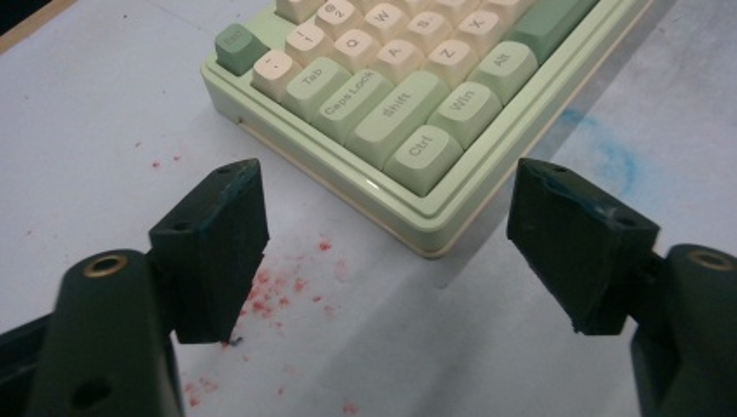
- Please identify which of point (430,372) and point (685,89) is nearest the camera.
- Should be point (430,372).
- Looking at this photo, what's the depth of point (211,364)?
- Approximately 5.3 in.
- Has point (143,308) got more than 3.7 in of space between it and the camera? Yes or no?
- no
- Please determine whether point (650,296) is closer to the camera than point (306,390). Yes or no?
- yes
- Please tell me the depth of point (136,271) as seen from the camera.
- Approximately 2.8 in.
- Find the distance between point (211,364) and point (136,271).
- That's roughly 3.1 in.
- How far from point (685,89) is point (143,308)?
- Close to 7.5 in.
